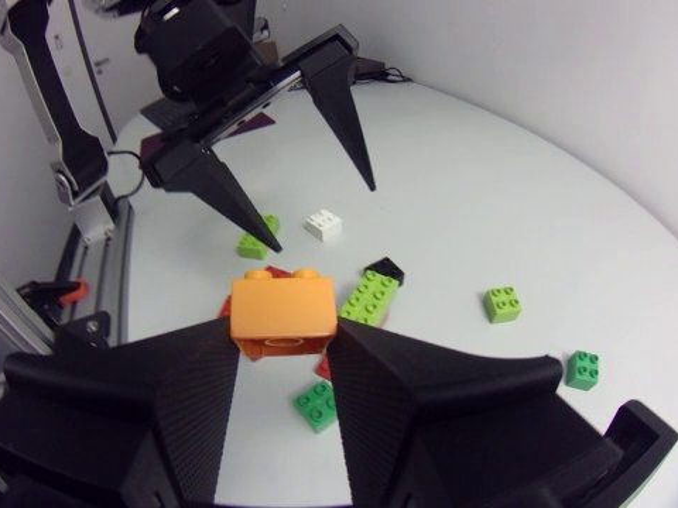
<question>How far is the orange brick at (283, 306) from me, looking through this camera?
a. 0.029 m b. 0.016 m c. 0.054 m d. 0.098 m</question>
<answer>d</answer>
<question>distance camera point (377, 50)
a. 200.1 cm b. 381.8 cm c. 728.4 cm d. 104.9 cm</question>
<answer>d</answer>
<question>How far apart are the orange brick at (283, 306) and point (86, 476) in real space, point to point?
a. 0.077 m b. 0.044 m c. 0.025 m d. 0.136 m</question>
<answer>a</answer>
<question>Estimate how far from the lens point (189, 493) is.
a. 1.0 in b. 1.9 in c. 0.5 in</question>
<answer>b</answer>
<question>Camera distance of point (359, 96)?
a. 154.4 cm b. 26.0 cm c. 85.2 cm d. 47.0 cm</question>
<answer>c</answer>
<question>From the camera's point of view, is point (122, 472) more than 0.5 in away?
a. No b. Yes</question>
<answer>b</answer>
